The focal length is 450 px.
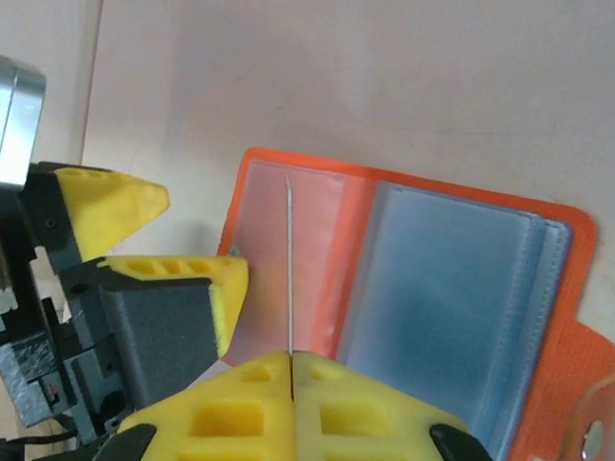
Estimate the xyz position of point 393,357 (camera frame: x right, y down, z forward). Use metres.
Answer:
(0.031, 0.046, 0.164)

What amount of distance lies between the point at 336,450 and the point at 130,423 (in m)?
0.030

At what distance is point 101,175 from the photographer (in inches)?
9.81

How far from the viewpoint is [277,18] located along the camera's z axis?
0.804ft

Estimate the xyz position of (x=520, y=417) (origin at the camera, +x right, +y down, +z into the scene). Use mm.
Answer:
(62, 54, 132)

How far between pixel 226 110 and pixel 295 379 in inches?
9.20

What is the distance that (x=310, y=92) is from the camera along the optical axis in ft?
0.720

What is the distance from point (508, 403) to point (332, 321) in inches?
2.76

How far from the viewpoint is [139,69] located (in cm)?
41.8

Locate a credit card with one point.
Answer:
(288, 263)

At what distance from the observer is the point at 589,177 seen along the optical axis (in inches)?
4.95

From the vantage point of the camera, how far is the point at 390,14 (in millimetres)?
183

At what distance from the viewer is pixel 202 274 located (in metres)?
0.170

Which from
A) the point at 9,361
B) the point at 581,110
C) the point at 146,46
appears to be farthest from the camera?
the point at 146,46

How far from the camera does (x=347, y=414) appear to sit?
0.242ft

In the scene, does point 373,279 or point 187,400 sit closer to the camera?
point 187,400

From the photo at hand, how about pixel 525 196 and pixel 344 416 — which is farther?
pixel 525 196

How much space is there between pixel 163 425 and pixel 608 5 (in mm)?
151
